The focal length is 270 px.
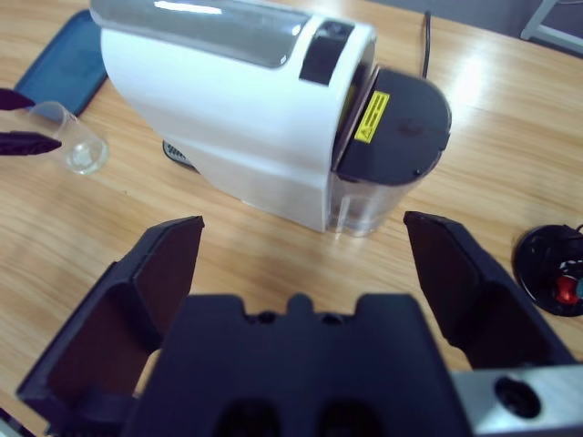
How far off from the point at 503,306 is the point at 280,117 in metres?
0.159

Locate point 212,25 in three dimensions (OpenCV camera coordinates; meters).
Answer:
(-0.057, -0.137, 0.177)

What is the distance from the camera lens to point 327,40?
16.4 centimetres

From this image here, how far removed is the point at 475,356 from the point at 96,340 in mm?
103

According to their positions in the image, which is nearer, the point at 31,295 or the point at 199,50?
the point at 199,50

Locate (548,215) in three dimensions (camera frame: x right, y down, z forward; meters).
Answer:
(0.323, -0.021, 0.344)

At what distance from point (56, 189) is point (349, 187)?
46.7 centimetres

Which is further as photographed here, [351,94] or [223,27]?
[351,94]

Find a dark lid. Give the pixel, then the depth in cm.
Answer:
(386, 150), 20.0 cm

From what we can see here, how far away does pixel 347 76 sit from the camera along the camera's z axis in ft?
0.526

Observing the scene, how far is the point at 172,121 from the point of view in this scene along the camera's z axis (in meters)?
0.235

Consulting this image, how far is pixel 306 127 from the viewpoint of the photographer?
0.176 meters

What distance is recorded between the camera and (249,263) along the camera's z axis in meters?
0.360

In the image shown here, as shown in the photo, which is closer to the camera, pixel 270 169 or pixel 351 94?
pixel 351 94

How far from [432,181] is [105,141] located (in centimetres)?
50.7

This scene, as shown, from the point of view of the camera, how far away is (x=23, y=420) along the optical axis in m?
0.320

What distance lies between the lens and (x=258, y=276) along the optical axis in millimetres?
354

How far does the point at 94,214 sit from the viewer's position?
1.310ft
